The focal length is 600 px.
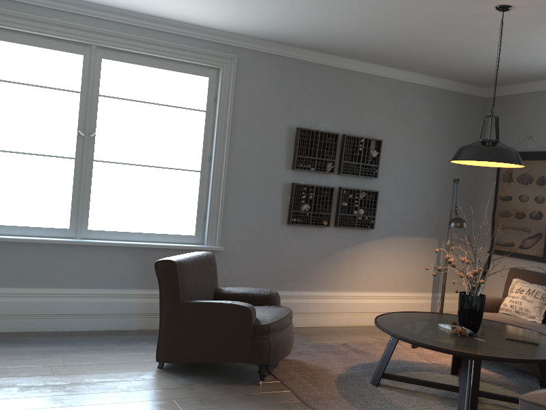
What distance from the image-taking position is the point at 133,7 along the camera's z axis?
4.99m

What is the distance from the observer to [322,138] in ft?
19.8

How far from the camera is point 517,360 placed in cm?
357

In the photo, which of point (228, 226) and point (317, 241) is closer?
point (228, 226)

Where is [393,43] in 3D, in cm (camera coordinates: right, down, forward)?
(106, -143, 534)

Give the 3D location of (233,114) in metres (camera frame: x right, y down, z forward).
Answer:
(-0.37, -0.85, 5.66)

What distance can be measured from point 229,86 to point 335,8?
4.73ft

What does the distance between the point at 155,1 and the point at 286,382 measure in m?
3.07

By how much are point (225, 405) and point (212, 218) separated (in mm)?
2234

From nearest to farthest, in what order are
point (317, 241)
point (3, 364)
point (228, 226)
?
point (3, 364), point (228, 226), point (317, 241)

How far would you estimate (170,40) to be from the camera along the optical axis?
535cm

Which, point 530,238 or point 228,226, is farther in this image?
point 530,238

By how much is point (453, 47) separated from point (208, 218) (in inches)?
105

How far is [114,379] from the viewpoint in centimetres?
397

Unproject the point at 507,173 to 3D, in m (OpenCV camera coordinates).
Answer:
(2.57, -0.35, 6.61)

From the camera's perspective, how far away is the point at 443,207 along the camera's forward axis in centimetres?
686

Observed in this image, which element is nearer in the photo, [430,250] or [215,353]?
[215,353]

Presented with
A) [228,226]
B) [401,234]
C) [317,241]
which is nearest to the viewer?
[228,226]

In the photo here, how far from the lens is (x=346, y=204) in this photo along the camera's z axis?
618 centimetres

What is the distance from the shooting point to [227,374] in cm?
430

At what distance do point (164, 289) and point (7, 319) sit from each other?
1.55 meters

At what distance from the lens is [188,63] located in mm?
5494

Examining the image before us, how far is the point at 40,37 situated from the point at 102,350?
258 cm
